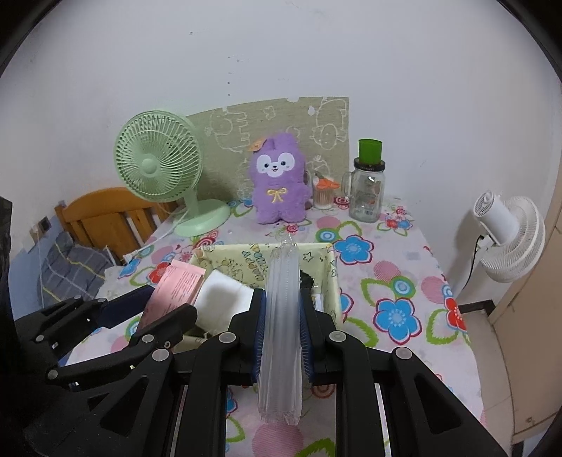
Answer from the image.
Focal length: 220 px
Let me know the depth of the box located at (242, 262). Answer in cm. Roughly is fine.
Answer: 31 cm
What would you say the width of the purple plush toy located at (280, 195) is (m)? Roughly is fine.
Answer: 0.12 m
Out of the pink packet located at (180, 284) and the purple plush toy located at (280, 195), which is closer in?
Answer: the pink packet
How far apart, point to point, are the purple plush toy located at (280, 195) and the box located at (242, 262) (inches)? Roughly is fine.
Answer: 9 in
